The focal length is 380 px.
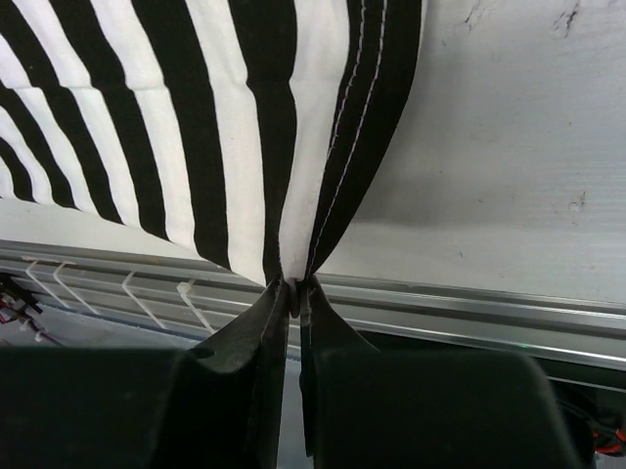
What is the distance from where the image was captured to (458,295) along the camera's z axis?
0.587 feet

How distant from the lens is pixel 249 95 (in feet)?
0.435

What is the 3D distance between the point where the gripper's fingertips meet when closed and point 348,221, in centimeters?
3.1

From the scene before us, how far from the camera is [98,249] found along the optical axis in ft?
0.929

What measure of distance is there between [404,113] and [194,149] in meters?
0.089

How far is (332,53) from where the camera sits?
0.363ft

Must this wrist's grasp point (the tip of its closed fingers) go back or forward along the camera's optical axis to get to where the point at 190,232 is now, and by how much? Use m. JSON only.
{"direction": "forward", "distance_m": 0.054}

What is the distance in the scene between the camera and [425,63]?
10.8cm

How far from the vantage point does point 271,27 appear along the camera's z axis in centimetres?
11.2

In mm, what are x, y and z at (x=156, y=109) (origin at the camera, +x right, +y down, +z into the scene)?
(-64, -53, 155)

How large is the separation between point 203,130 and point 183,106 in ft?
0.037

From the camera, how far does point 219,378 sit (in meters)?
0.054

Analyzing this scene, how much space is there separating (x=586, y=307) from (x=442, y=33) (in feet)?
0.407

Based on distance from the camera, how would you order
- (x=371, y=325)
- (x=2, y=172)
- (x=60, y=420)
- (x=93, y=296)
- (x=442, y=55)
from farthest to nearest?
1. (x=93, y=296)
2. (x=2, y=172)
3. (x=371, y=325)
4. (x=442, y=55)
5. (x=60, y=420)

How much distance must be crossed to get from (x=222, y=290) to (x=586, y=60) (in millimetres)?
230

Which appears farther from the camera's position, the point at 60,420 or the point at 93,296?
the point at 93,296

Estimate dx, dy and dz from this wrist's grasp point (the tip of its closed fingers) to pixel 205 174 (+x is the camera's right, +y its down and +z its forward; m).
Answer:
(-0.041, -0.046, 0.021)

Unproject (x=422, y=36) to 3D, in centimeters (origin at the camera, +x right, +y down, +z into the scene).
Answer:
(2.9, -5.5, 10.3)

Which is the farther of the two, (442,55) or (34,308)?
(34,308)

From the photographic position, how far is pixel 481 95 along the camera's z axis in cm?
10.8

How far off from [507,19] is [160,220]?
0.179 m

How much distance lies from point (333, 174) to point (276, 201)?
33mm

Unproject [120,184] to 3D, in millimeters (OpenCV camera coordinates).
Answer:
(-100, -29, 198)

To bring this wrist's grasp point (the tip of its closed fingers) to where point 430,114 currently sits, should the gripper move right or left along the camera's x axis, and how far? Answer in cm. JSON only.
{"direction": "right", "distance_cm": 4.3}

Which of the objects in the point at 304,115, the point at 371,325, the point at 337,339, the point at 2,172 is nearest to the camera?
the point at 337,339

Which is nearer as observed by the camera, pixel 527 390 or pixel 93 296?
pixel 527 390

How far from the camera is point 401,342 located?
0.216 m
